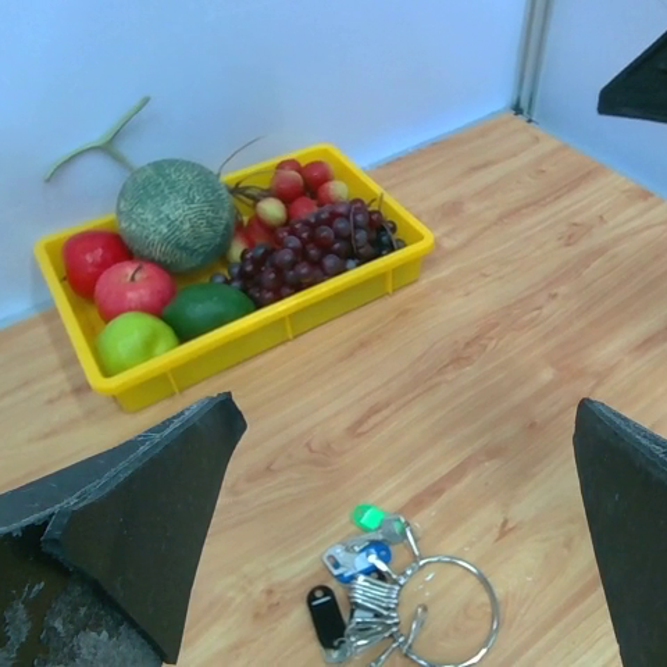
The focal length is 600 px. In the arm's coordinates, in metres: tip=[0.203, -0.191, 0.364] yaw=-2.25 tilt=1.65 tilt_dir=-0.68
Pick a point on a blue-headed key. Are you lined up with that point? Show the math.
Blue-headed key: at (357, 562)
Going straight down, the gripper lands: below the picture
Offset right in the picture: about -0.039 m
Offset up in the picture: about 0.109 m
Picture right, in the arm's axes = (cos(yaw), sin(yaw)) = (cos(-2.25), sin(-2.25)) = (-0.628, -0.778)
Picture up, in the arm's axes = (-sin(yaw), cos(yaw)) = (0.778, -0.628)
Move = offset right * picture right + offset up * picture up = -0.039 * (-0.628, -0.778) + 0.109 * (0.778, -0.628) = (0.109, -0.038) m
Target = tip + move = (0.203, -0.191) + (0.109, -0.038) = (0.312, -0.229) m
Distance to move = sqrt(0.109^2 + (-0.038)^2) = 0.115 m
Lined up (within 0.02 m)? 0.115 >= 0.02, so no
